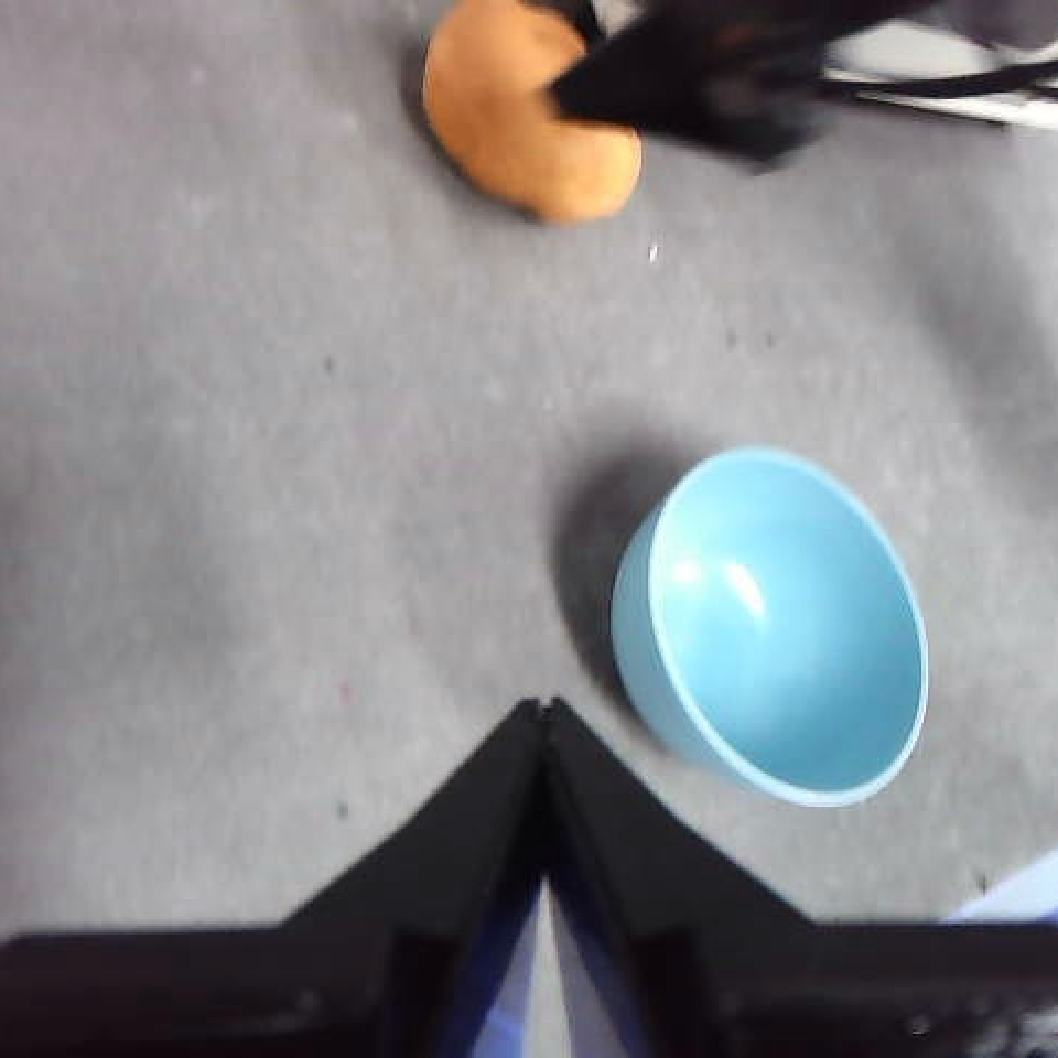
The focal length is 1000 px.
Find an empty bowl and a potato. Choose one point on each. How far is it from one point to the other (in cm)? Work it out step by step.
Empty bowl: pixel (779, 629), depth ≈ 38.4 cm
Potato: pixel (525, 120), depth ≈ 37.1 cm
Offset across the image ≈ 21.3 cm
Depth offset = 38.4 - 37.1 = 1.3 cm
Straight-line distance = √(offset across the image² + depth offset²) = √(21.3² + 1.3²) = 21.3 cm
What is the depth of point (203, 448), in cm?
31.2
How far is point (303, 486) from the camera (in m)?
0.32
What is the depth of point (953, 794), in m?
0.42
